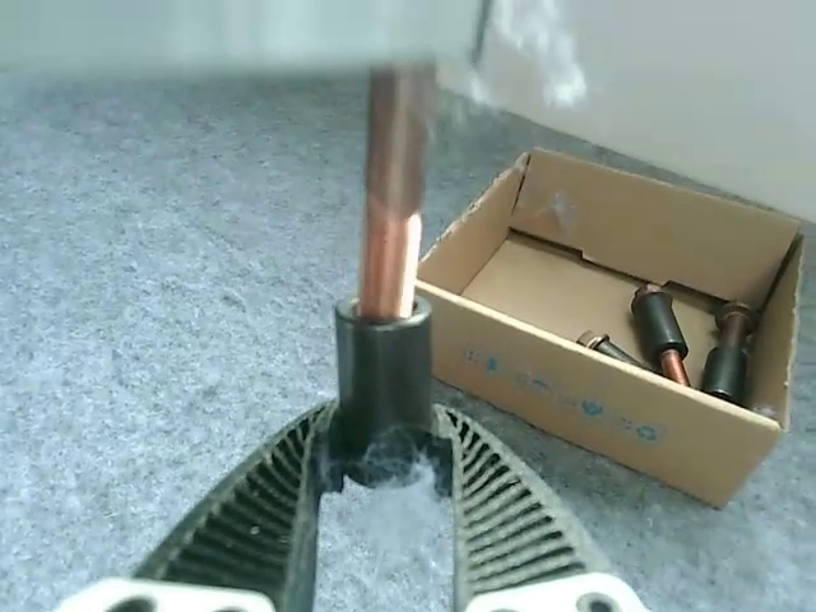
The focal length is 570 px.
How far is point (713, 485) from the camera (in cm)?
22.4
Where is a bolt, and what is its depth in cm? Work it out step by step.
Position in the image: (655, 321)
Endpoints: (643, 342), (680, 330)
Apparent size = sqrt((680 - 643)^2 + (342 - 330)^2) = 39 px
True size: about 1.8 cm
Depth = focal length * true size / apparent size = 570 * 1.8 / 39 = 26.3 cm
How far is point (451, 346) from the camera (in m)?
0.254
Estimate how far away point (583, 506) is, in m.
0.228
